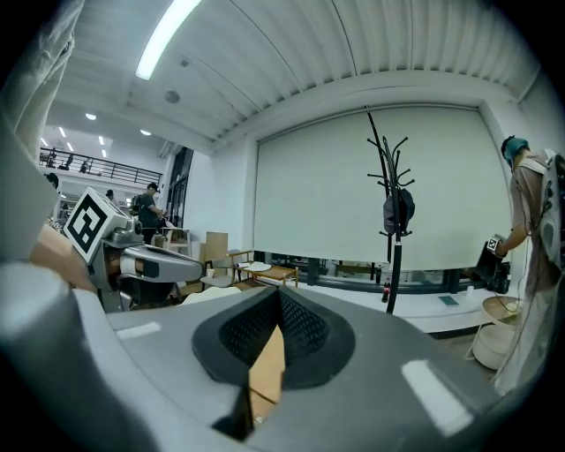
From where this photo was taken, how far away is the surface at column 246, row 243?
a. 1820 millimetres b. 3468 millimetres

a. 1820 millimetres

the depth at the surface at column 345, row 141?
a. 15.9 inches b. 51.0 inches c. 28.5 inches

b. 51.0 inches

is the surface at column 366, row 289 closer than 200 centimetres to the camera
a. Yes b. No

a. Yes

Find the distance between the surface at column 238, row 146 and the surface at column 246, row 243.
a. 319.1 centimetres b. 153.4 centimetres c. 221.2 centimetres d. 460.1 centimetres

b. 153.4 centimetres

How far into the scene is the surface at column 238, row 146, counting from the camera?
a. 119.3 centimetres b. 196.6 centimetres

b. 196.6 centimetres

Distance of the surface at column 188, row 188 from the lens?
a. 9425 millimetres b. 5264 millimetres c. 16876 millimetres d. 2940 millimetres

d. 2940 millimetres

